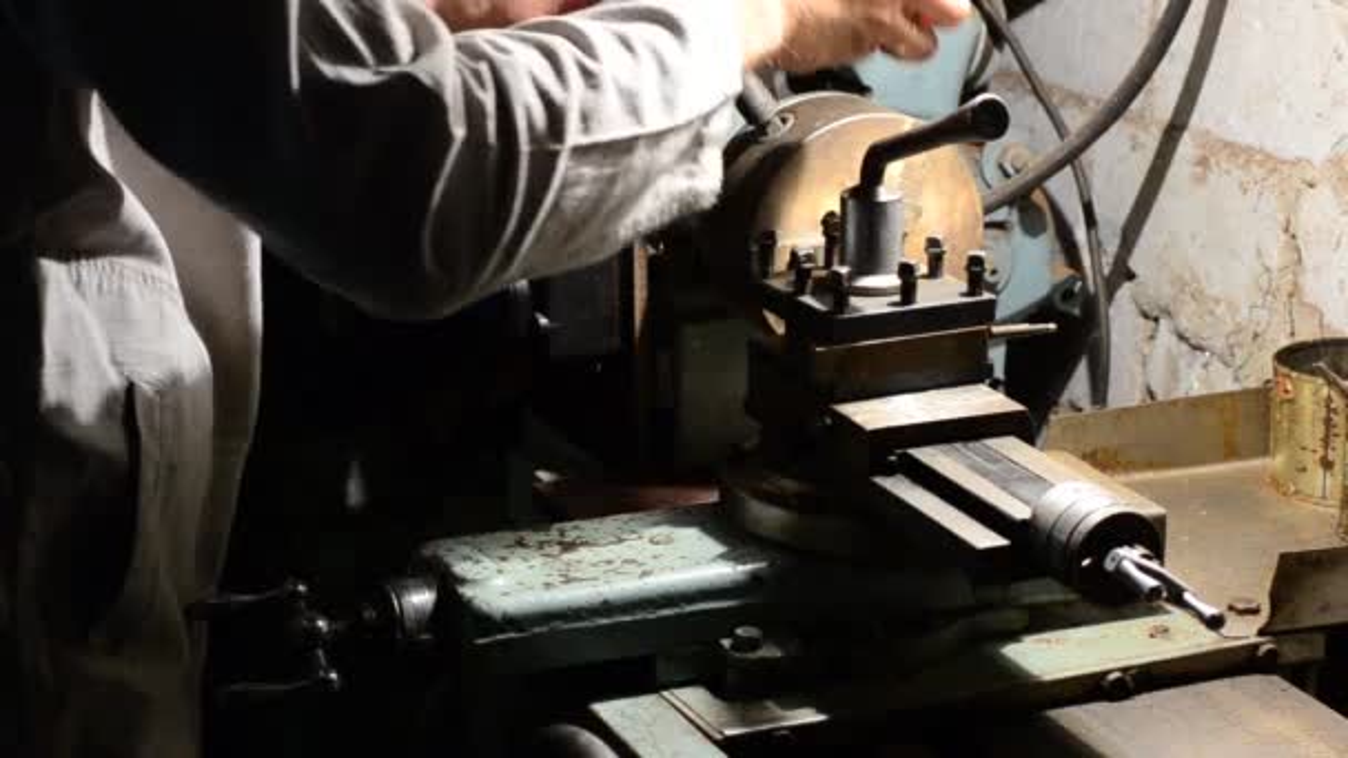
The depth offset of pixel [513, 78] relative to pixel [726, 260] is -1.2 feet.
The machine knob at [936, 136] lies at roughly 6.8 feet from the camera.
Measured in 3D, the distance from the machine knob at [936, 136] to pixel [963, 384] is 0.7 feet.
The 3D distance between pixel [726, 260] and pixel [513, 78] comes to 1.4 feet.
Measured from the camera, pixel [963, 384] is 7.0 feet away.
